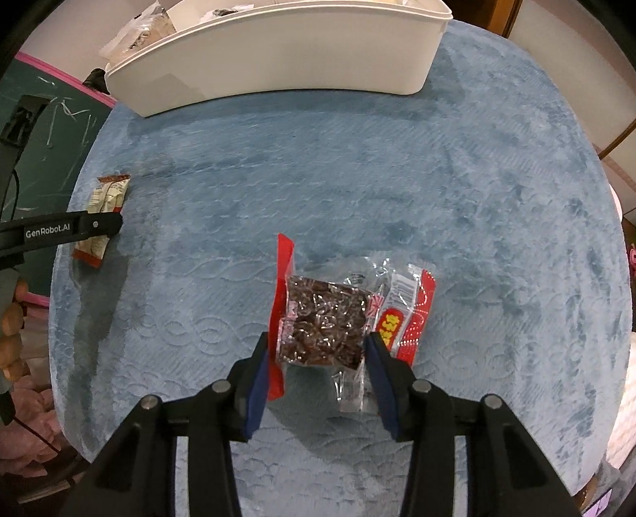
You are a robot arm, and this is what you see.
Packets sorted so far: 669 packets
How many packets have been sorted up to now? 669 packets
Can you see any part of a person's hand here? Yes, some fingers are visible at the left edge, holding a tool.
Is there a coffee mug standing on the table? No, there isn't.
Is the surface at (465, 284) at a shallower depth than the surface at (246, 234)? Yes
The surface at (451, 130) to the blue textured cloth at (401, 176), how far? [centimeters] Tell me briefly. Approximately 6.7 cm.
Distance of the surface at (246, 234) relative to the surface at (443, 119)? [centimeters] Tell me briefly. Approximately 17.1 cm.
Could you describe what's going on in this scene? A dark two-jawed gripper is positioned around a clear-and-red snack packet on a rounded table with a blue textured covering. At the left, another hand-held tool marked "GenRobot" is next to a smaller packet. A cream-coloured bin sits at the far edge of the table.
